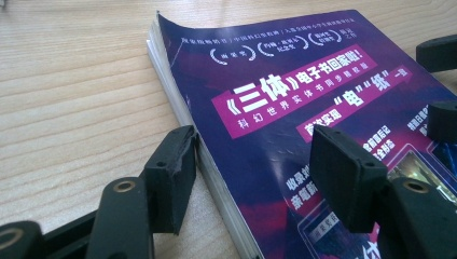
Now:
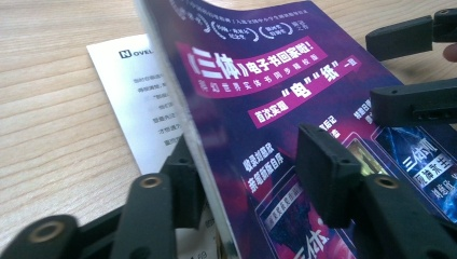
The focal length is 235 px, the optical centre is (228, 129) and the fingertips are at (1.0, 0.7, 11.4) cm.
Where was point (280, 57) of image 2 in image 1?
[331, 65]
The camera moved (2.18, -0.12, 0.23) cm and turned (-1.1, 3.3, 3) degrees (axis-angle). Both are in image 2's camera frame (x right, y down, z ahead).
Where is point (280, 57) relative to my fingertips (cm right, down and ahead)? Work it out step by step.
Match in image 1: (331, 65)
Lens distortion: small
With the camera's turn undone = (331, 65) rotated by (1.1, -3.3, -3) degrees = (312, 57)
Shift in x = 312 − 280 = 32 px
Pixels from centre = 312 − 228 = 84 px
Depth = (focal length × move right − pixels from centre × move ahead) ÷ shift = (235 × 2.18 − 84 × 0.23) ÷ 32 = (512.3 − 19.32) ÷ 32 = 492.98 ÷ 32 = 15.4 cm
Right of the camera = (x − centre x) × depth ÷ focal length = (280 − 228) × 15.4 ÷ 235 = 3.4 cm
Down from the camera = (y − centre y) × depth ÷ focal length = (57 − 129) × 15.4 ÷ 235 = -4.7 cm
From the fingertips = (right, down, depth) − fingertips = (3.4, -4.7, 15.4) − (1.0, 0.7, 11.4) = (2.4, -5.4, 4.0) cm
Between the fingers? no
